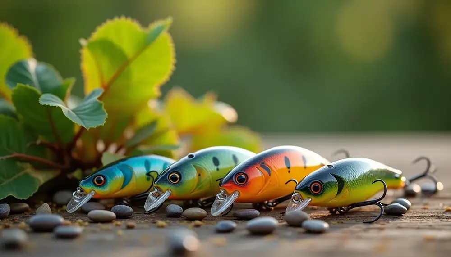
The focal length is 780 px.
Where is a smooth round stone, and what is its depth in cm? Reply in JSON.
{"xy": [45, 222], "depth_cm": 36.8}
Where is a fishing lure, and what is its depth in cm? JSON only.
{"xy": [351, 185], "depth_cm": 39.9}
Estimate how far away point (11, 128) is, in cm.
45.5
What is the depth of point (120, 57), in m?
0.474
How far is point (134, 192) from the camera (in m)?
0.430
